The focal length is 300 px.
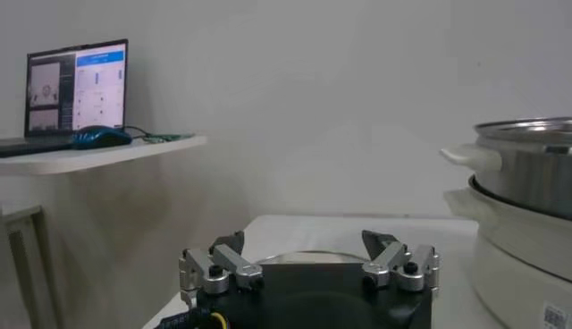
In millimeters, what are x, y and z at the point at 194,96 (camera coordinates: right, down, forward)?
(-248, -197, 795)

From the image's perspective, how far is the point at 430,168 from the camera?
647 mm

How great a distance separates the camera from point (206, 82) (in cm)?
77.8

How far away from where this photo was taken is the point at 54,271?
111.5cm

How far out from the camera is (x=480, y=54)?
0.580 m

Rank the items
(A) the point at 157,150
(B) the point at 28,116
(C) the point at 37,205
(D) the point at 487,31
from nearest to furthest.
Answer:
(A) the point at 157,150 → (D) the point at 487,31 → (B) the point at 28,116 → (C) the point at 37,205

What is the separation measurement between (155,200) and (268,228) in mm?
428

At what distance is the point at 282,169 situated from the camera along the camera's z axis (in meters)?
0.755

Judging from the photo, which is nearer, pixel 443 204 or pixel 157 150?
pixel 157 150

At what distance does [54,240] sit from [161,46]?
83.5cm

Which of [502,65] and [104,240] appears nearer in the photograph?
[502,65]

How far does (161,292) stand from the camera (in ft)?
3.159

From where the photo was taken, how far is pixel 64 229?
41.42 inches

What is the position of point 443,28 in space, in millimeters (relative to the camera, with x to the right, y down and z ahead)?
(319, -285, 592)

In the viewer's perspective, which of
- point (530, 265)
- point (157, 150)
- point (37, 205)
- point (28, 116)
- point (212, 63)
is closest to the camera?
point (530, 265)

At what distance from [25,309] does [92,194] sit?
1.168 feet

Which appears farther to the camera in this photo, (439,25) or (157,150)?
(439,25)

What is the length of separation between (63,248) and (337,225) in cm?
103.7

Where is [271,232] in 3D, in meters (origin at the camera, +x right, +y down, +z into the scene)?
(-0.033, 0.139, 0.645)

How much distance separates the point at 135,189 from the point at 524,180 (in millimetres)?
948

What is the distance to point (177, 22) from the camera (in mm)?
774

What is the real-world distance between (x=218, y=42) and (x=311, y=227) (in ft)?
1.688

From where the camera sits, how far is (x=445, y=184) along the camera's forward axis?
2.111ft
